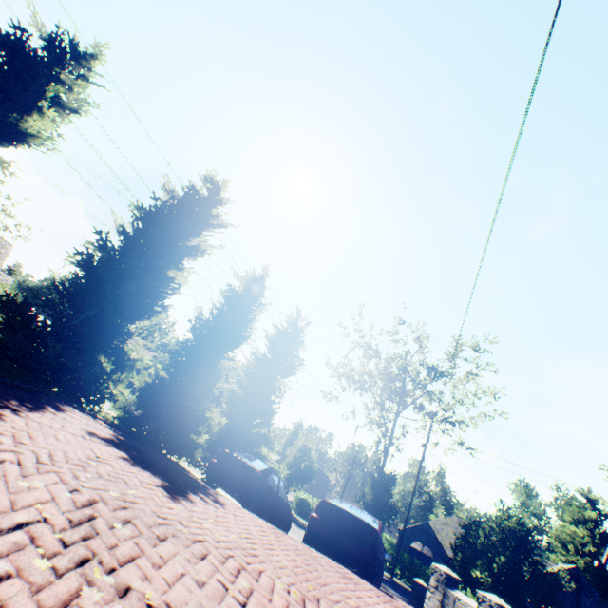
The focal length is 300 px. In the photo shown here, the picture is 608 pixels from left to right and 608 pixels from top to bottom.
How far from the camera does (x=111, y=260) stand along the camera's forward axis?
37.3 ft

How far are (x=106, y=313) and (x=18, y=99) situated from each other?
612 cm

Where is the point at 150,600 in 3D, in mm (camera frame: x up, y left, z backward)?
(-2016, 1042, -2064)

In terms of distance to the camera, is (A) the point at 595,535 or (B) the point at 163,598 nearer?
(B) the point at 163,598

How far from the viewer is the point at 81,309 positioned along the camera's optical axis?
9.94 metres

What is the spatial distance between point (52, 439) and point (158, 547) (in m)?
2.47

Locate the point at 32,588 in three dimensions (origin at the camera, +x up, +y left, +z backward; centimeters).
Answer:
(-155, 148, -165)

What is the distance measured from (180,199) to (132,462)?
10070 millimetres

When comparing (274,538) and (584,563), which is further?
(584,563)

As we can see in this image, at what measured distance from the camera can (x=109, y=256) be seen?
11.0 meters

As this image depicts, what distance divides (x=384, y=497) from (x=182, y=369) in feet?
70.2

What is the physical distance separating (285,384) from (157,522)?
711 inches

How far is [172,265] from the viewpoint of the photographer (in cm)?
1174

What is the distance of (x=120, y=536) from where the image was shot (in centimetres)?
260

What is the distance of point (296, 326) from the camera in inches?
844

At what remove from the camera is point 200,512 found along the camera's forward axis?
4.55m

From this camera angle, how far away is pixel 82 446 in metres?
4.50

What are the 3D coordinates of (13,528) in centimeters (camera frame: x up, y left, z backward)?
(-147, 190, -199)

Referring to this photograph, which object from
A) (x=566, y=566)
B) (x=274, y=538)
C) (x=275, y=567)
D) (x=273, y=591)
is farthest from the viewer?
(x=566, y=566)

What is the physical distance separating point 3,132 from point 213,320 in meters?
9.81

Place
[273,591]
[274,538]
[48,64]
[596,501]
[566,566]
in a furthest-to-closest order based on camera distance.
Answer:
[596,501] → [566,566] → [48,64] → [274,538] → [273,591]

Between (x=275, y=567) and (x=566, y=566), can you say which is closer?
(x=275, y=567)

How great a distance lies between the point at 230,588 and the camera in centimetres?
276
